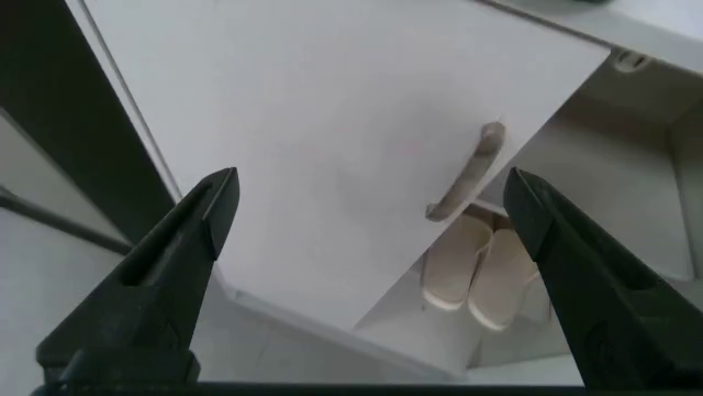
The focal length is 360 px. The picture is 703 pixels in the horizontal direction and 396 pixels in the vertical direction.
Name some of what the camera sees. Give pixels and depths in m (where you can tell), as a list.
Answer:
- white slippers [452,262]: 0.588 m
- handle [467,171]

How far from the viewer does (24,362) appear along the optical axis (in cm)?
73.2
